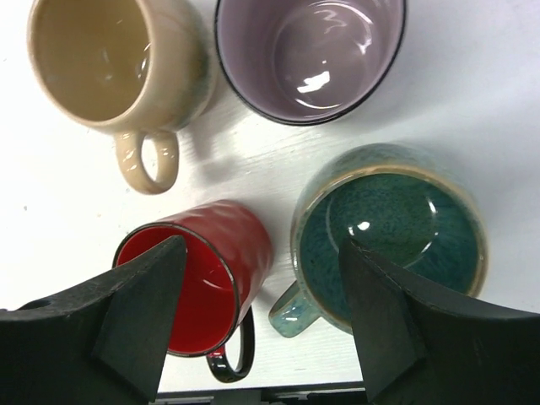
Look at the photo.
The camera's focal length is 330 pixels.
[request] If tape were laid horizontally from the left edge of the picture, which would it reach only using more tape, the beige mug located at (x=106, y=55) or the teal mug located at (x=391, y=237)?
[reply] the teal mug
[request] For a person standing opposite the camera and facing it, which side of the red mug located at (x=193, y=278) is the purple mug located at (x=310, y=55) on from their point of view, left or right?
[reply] left
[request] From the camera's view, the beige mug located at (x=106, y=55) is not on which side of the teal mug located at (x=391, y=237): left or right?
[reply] right
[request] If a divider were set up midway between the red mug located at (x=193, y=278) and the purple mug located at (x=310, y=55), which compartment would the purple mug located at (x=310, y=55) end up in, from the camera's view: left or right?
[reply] right
